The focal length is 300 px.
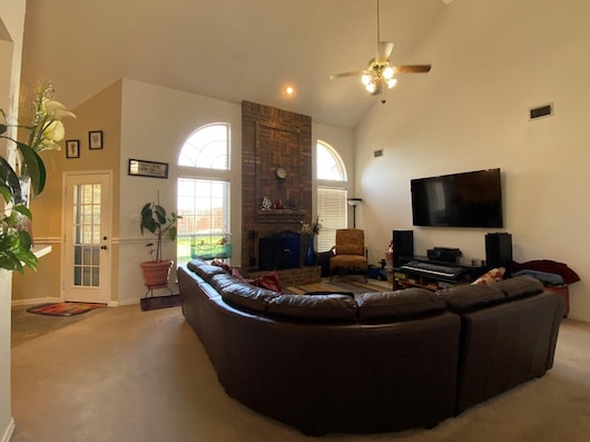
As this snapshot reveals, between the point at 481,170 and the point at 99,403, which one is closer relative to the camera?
the point at 99,403

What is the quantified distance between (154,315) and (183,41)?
3897mm

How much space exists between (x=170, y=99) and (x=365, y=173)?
4.25 metres

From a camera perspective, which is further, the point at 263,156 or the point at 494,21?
the point at 263,156

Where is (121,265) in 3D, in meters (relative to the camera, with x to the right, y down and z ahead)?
(-2.61, 0.66, 4.79)

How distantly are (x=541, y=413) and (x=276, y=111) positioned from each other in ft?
19.1

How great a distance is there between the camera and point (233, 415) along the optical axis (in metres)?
2.08

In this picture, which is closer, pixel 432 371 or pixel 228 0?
pixel 432 371

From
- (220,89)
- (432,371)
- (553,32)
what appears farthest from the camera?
(220,89)

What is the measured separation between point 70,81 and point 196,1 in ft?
7.17

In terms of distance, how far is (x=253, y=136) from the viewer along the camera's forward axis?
592cm

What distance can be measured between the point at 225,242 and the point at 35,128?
4043 mm

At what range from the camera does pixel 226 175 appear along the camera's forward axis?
5733 mm

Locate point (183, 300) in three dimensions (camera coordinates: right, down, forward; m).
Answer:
(-1.37, 0.96, 3.87)

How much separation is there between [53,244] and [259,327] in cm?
454

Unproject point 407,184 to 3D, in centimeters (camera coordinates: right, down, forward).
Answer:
(223, -73, 582)

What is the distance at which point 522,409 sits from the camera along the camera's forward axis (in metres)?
2.03

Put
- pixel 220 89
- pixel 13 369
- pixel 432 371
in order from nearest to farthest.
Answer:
pixel 432 371 < pixel 13 369 < pixel 220 89

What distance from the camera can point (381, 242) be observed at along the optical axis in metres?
6.48

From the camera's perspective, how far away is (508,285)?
7.21ft

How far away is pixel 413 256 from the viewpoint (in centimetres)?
542

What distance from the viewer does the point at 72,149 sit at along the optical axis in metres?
4.80

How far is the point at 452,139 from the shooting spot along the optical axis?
16.5 feet
